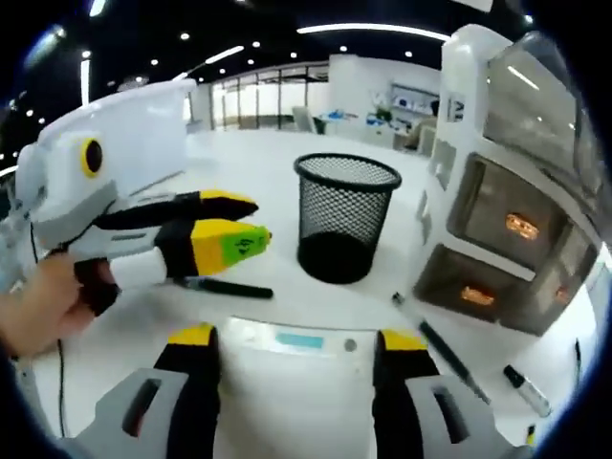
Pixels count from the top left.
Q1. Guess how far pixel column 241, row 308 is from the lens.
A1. Roughly 0.158 meters from the viewpoint.

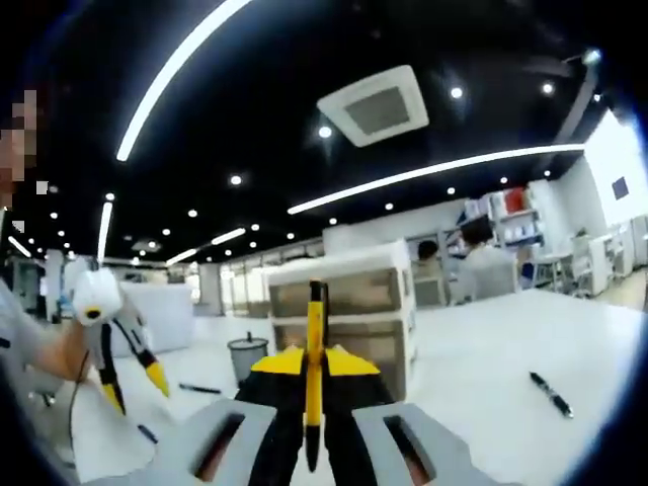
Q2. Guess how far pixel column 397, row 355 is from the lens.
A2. Roughly 0.251 meters from the viewpoint.

